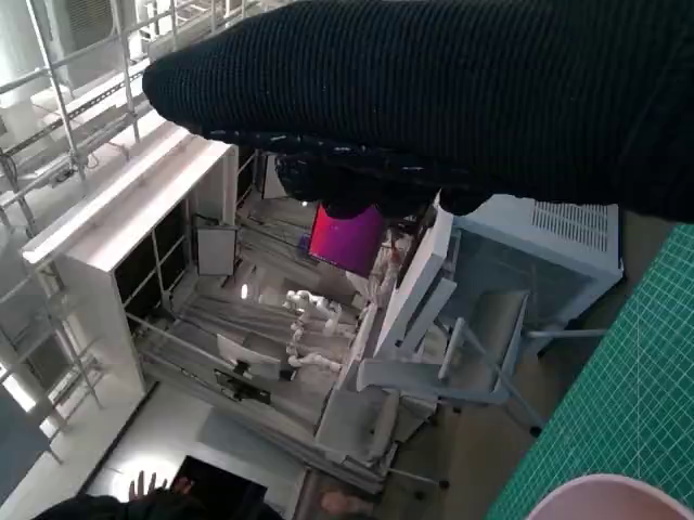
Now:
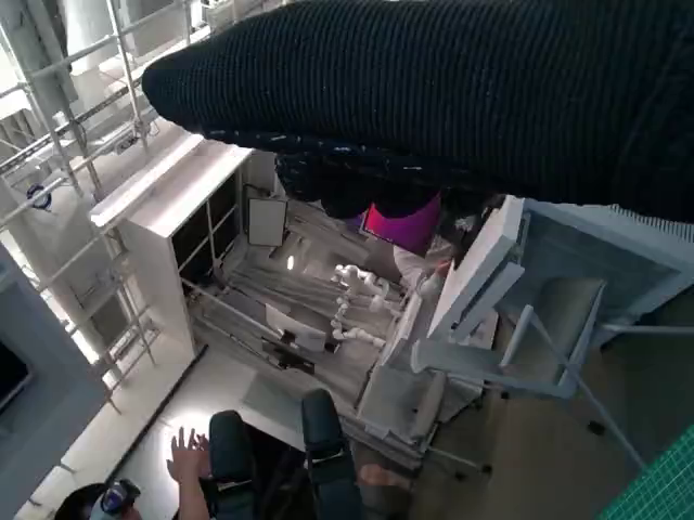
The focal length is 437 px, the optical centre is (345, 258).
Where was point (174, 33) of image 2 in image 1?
[111, 65]
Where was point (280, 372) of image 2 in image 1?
[235, 404]
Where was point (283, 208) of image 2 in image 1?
[233, 237]
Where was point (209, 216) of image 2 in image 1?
[156, 247]
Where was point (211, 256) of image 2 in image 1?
[160, 288]
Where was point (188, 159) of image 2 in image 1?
[131, 190]
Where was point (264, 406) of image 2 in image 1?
[220, 441]
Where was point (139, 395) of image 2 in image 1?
[82, 442]
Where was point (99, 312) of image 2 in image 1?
[35, 354]
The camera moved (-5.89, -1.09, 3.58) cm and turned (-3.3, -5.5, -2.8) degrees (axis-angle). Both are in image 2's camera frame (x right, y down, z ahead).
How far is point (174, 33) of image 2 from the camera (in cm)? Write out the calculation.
Match in image 1: (111, 65)
Lens distortion: small
Corrected for the turn = (111, 65) rotated by (3.3, 5.5, 2.8) degrees = (167, 33)
Shift in x = 167 - 174 = -7 px, too small to triangulate
Estimated depth ≈ 292.4 cm
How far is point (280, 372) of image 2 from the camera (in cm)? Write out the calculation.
Match in image 1: (235, 404)
Lens distortion: small
Corrected for the turn = (235, 404) rotated by (3.3, 5.5, 2.8) degrees = (274, 370)
Shift in x = 274 - 280 = -6 px, too small to triangulate
Estimated depth ≈ 428.3 cm
